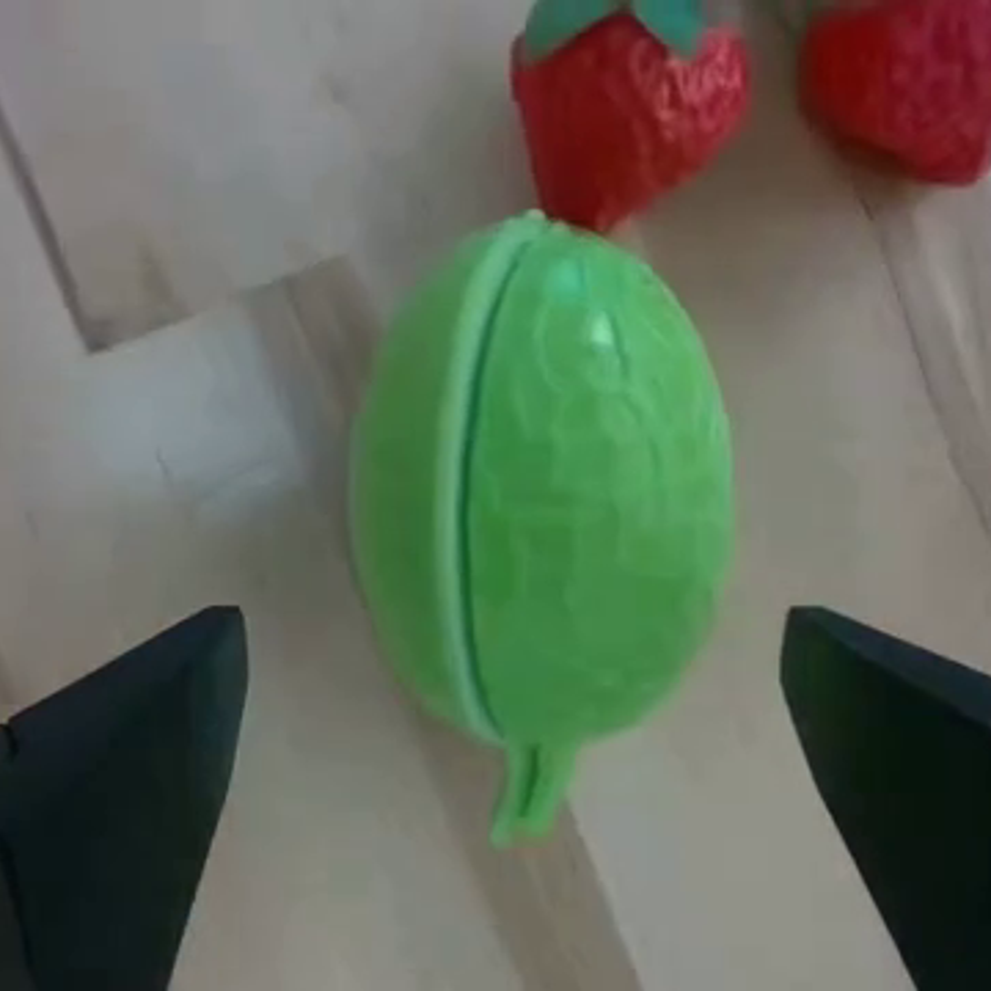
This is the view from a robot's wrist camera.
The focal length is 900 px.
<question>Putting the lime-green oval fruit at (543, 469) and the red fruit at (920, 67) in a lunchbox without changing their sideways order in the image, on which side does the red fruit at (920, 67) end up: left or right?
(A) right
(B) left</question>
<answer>(A)</answer>
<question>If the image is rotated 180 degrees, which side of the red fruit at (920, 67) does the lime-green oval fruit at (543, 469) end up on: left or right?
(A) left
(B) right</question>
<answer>(B)</answer>
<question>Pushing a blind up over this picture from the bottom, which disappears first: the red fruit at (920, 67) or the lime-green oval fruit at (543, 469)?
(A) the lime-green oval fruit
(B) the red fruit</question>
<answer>(A)</answer>
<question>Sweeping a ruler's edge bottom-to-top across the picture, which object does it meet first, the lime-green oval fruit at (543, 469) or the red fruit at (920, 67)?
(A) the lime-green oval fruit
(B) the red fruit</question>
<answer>(A)</answer>
